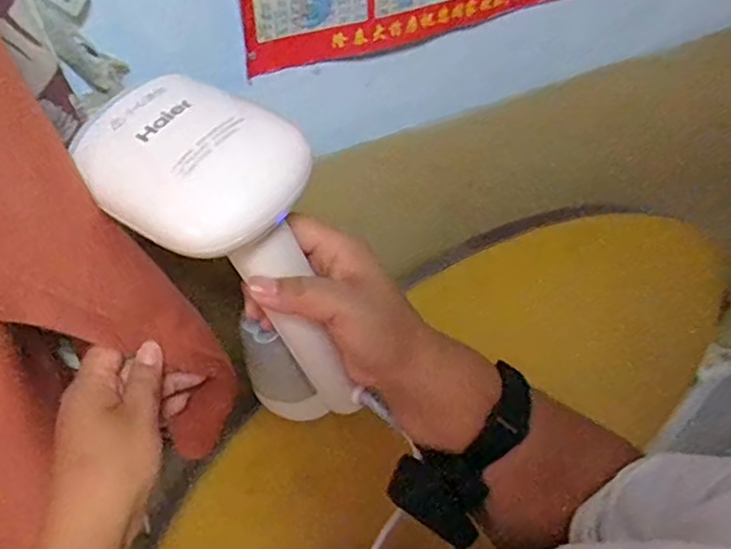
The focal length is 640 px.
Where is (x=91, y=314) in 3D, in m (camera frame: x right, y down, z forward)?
(-0.161, 0.023, 0.373)

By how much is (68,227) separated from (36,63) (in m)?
0.125

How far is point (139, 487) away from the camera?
1.210 ft

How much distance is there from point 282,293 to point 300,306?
13mm

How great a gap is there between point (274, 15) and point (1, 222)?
26.5 cm

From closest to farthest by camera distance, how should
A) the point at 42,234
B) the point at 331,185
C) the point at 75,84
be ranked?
the point at 42,234 → the point at 75,84 → the point at 331,185

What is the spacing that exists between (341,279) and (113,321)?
0.462 ft

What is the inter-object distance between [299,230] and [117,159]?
0.113 m

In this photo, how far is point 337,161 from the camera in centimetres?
65.5

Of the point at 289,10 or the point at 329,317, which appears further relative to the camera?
the point at 289,10

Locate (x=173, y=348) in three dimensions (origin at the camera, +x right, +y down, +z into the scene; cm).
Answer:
(-12.7, 4.9, 42.2)

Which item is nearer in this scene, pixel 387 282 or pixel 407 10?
pixel 387 282

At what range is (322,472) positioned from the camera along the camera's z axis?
2.525 feet

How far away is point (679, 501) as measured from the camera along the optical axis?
326 mm

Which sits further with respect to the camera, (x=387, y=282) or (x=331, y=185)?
(x=331, y=185)

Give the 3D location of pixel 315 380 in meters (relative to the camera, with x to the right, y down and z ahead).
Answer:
(-0.035, 0.073, 0.445)

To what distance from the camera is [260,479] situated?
2.503 ft

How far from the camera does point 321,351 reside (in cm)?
41.9

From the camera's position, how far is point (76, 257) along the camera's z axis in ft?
1.132

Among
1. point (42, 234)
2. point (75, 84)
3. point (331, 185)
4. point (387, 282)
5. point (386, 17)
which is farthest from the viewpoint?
point (331, 185)

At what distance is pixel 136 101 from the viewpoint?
1.153 ft

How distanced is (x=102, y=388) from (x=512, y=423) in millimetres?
253

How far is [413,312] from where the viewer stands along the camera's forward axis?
15.43 inches
